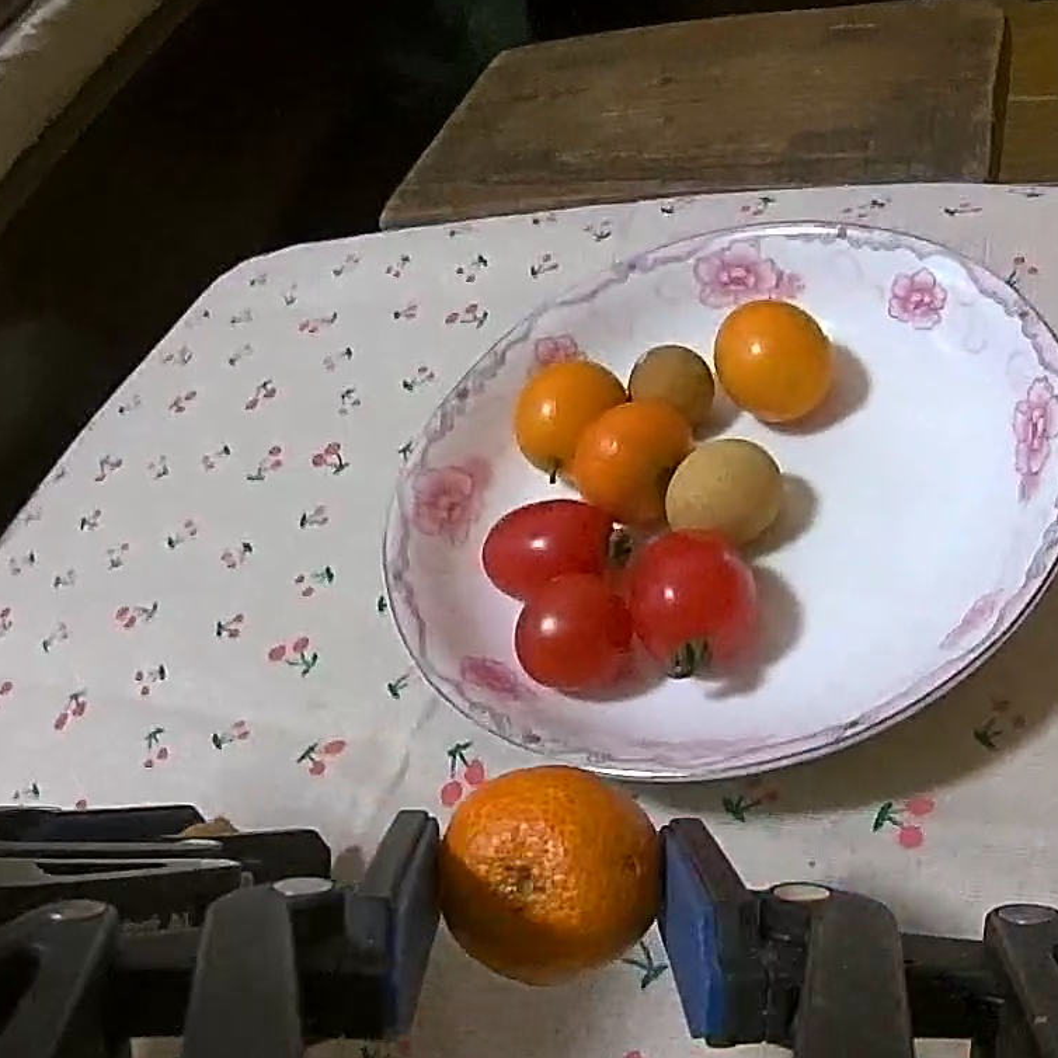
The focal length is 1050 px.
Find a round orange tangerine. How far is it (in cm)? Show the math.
Position in the image: (552, 870)
Endpoints: (550, 766), (550, 984)
Apparent size = 984 - 766 = 218 px
Actual size: about 2.9 cm
Depth = focal length * actual size / apparent size = 1050 * 2.9 / 218 = 14.0 cm
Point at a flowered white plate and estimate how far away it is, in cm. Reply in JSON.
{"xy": [932, 670], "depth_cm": 20.4}
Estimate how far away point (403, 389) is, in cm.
38.5
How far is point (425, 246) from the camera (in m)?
0.44
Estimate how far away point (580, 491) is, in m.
0.28
